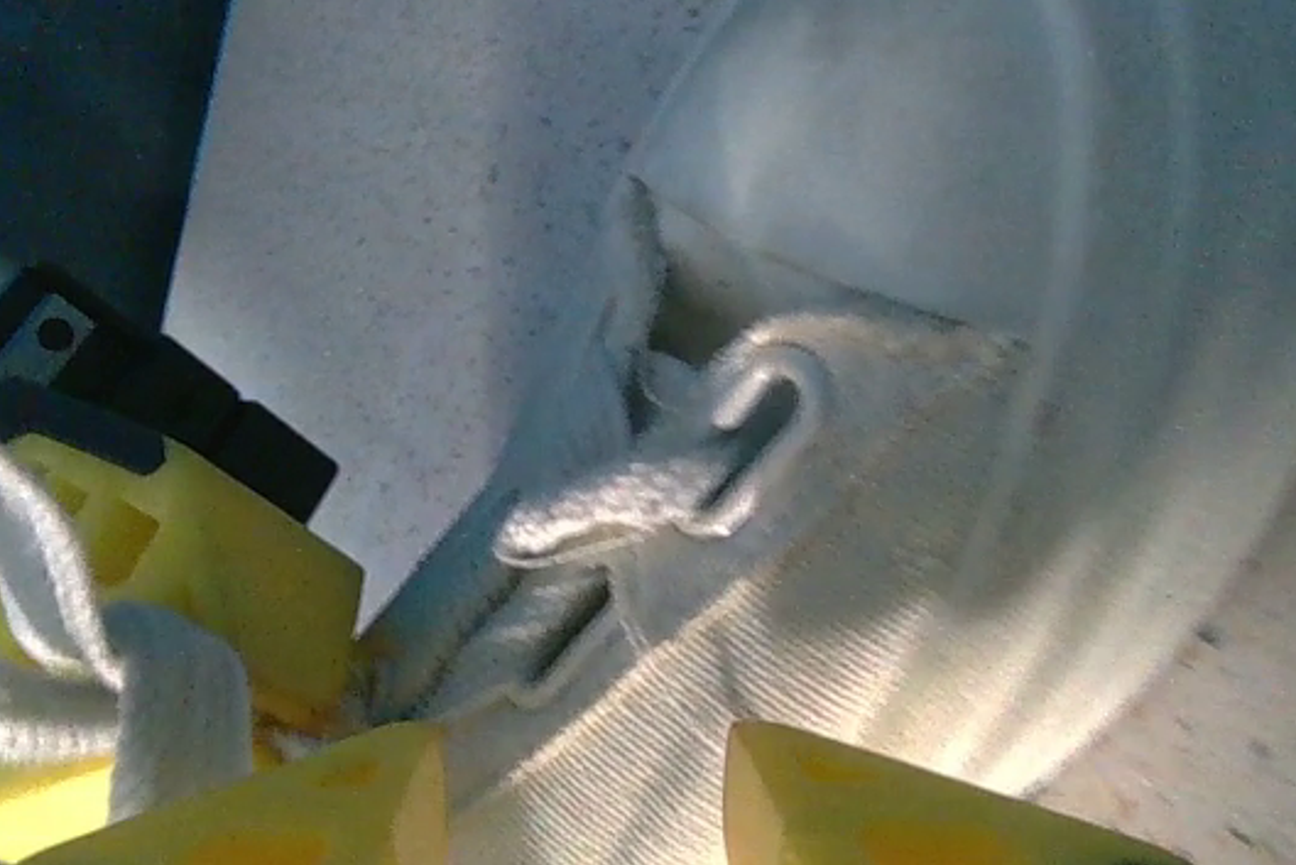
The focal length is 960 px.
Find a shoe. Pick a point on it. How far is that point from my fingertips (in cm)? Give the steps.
Where the fingertips would meet: pixel (583, 770), depth ≈ 9.3 cm
Shoe: pixel (944, 390), depth ≈ 8.9 cm
Ahead = object depth - fingertip depth = 8.9 - 9.3 = -0.4 cm
Right of the fingertips ≈ 3.4 cm
Down from the fingertips ≈ -3.7 cm
Straight-line distance = √(ahead² + right² + down²) = √((-0.4)² + 3.4² + (-3.7)²) = 5.0 cm
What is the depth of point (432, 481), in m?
0.281
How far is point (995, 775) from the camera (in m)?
0.107
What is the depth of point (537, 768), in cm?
11.3
